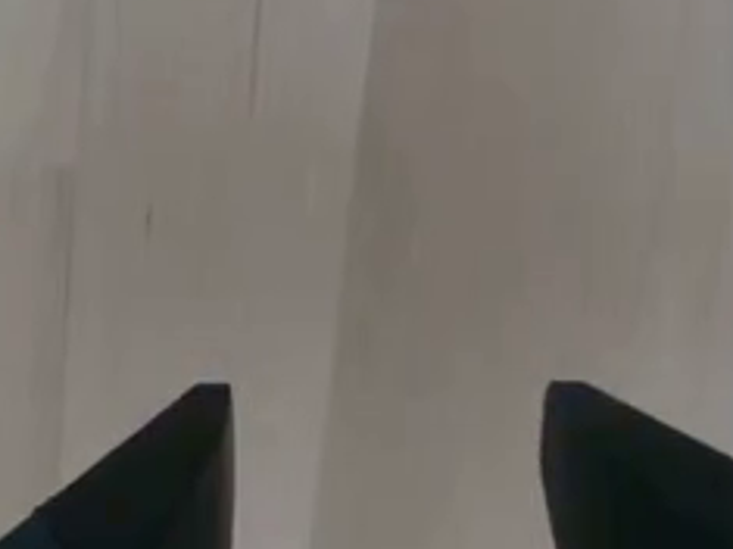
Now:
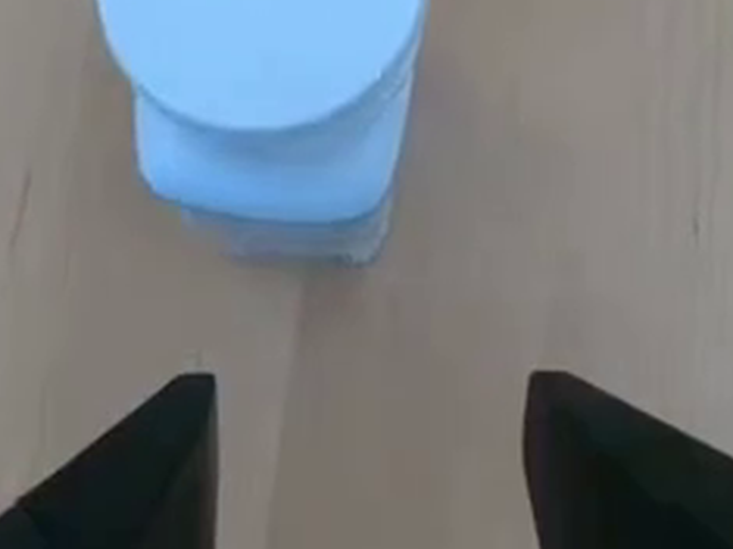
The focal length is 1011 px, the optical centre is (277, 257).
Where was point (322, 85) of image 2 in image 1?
out of view
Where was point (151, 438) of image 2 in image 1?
on the gripper
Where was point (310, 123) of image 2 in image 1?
out of view
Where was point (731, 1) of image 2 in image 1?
out of view
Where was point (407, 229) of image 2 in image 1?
out of view
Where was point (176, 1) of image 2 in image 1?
out of view
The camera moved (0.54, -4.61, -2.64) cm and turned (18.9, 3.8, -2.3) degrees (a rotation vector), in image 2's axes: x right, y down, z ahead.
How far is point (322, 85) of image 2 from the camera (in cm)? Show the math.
Match in image 1: out of view, so can't triangulate
Estimated depth ≈ 11.3 cm
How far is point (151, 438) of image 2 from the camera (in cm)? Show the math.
Match in image 1: it moves with the camera, so can't triangulate
Estimated depth ≈ 8.9 cm
